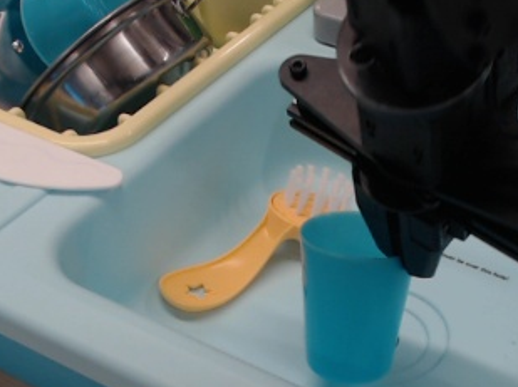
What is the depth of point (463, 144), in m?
0.29
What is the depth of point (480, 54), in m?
0.24
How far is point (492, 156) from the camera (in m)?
0.29
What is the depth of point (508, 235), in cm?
30.2
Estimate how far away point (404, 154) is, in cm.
28.9
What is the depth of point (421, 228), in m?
0.32
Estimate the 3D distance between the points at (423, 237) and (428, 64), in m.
0.09
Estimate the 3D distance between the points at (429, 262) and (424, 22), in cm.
11.9
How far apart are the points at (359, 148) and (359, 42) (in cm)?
6.0
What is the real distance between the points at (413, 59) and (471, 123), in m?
0.05
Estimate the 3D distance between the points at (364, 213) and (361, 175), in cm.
2.7
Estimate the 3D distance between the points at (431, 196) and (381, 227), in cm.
3.7
